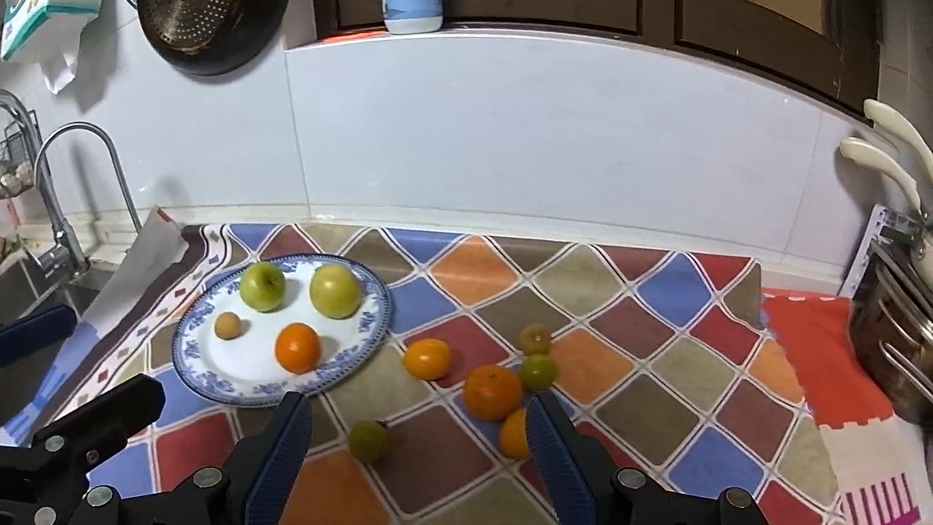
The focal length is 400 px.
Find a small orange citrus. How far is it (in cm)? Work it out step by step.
Pixel: (490, 388)
Opposite edges: (487, 420), (498, 366)
Apparent span = √((498 - 487)² + (420 - 366)²) = 55 px
Physical span ≈ 3.8 cm
Depth = focal length · physical span / apparent span = 400 · 3.8 / 55 = 27.6 cm
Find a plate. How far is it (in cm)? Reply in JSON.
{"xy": [238, 371], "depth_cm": 32.2}
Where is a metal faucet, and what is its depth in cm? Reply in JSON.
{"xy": [75, 260], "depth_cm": 52.5}
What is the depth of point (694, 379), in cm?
28.1
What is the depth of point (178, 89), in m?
0.40
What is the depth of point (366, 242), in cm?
43.1
